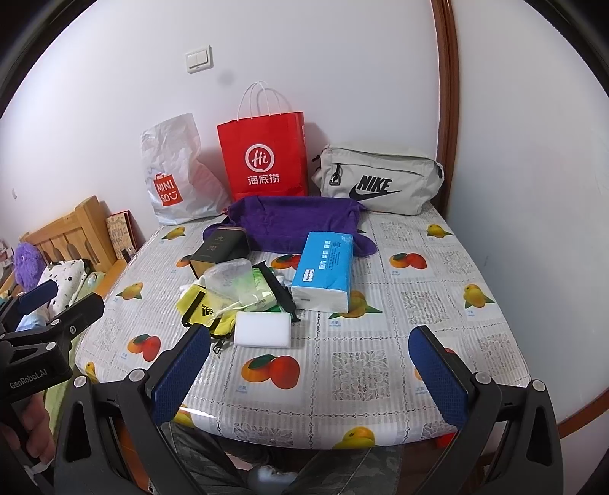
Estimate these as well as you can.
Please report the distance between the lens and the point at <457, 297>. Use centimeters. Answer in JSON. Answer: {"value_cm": 37.4}
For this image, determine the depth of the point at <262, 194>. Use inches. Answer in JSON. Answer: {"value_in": 26.6}
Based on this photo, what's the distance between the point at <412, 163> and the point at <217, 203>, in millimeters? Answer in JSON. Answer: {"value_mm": 585}
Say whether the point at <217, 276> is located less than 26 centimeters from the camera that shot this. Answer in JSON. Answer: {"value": false}
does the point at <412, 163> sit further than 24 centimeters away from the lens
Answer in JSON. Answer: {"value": true}
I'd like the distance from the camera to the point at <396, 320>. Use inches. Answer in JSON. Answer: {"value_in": 13.9}
